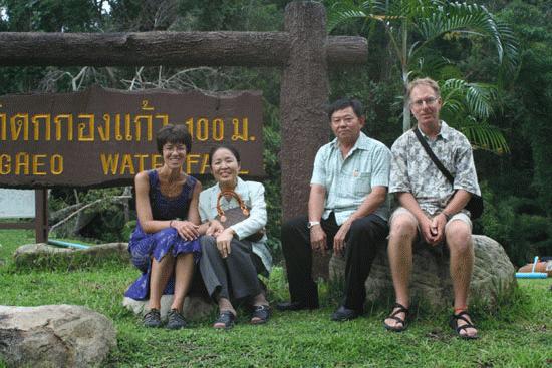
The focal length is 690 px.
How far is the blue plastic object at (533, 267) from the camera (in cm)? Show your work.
Endpoints: (514, 274), (547, 274)
Physical size ≈ 37.3 cm
Size in pixels = 547 - 514 = 33 px
Distance from the camera = focal length * physical size / size in pixels = 690 * 37.3 / 33 = 779.9 cm
